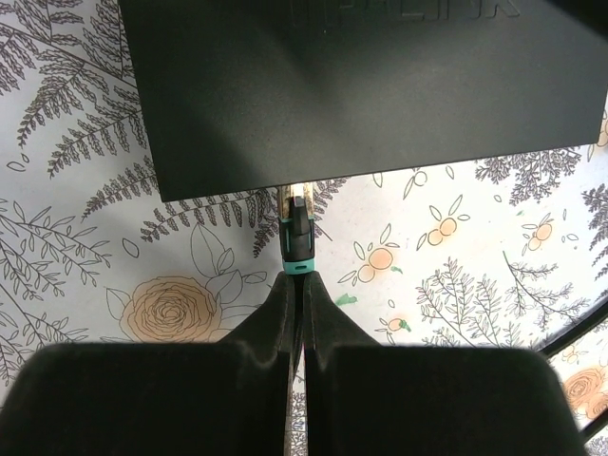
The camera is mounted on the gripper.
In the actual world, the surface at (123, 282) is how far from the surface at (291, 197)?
8.1 centimetres
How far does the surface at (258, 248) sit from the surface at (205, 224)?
2.5 centimetres
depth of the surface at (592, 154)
18.5 centimetres
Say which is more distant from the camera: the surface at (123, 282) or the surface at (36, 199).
The surface at (123, 282)
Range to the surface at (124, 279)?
15.1 centimetres
